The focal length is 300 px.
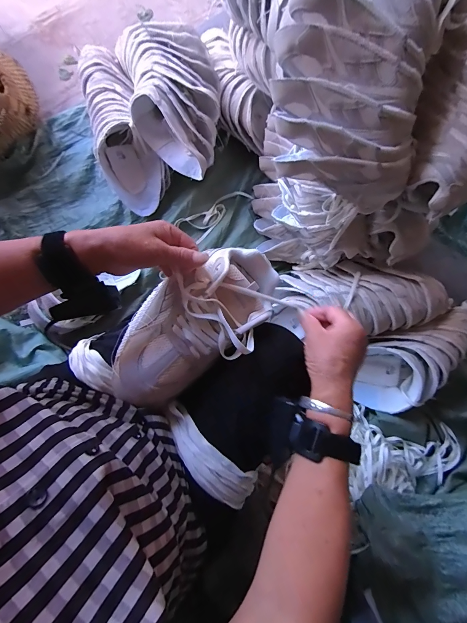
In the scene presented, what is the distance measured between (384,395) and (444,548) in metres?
0.312

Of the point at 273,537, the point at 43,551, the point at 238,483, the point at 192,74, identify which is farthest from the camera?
the point at 192,74

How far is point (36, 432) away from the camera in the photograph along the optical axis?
0.233 meters

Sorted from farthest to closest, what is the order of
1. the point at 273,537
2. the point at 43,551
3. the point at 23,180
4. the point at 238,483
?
1. the point at 23,180
2. the point at 238,483
3. the point at 273,537
4. the point at 43,551

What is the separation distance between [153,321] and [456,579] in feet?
1.988

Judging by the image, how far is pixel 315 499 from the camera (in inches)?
10.74

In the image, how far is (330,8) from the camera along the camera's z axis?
39.5cm

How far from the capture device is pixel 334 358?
12.70 inches

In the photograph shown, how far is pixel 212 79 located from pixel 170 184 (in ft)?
0.989

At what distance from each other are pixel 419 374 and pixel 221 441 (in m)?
0.540

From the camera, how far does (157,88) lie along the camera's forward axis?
698 millimetres

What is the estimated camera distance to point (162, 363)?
362 millimetres

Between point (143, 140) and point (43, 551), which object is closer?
point (43, 551)

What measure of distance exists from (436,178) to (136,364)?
0.548m

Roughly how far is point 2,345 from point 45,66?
110.3 cm

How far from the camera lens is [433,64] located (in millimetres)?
472

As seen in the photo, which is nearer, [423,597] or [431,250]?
[423,597]

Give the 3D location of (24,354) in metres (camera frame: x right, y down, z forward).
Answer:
(-0.469, 0.096, 0.671)

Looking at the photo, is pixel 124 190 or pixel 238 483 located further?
pixel 124 190

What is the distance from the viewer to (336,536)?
0.836 ft

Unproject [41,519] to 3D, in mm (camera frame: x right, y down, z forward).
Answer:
(-129, 140, 200)

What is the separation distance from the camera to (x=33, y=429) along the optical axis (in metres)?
0.234

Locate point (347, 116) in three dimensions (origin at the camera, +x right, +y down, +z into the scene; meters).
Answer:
(0.171, -0.293, 0.448)
